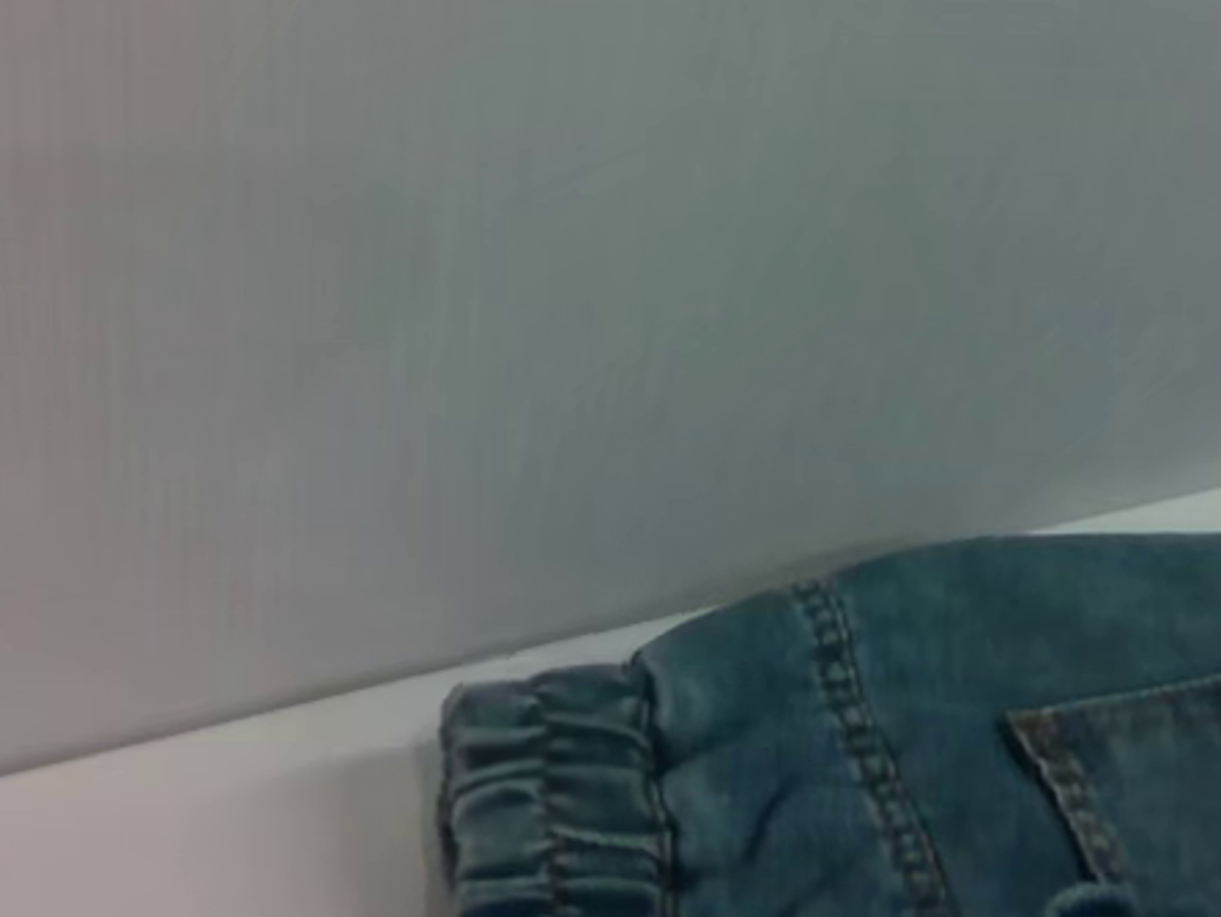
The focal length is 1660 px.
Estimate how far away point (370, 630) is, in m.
0.360
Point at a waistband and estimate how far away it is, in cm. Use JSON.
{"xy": [559, 795], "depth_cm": 34.7}
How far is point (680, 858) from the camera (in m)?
0.342
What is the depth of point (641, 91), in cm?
29.0
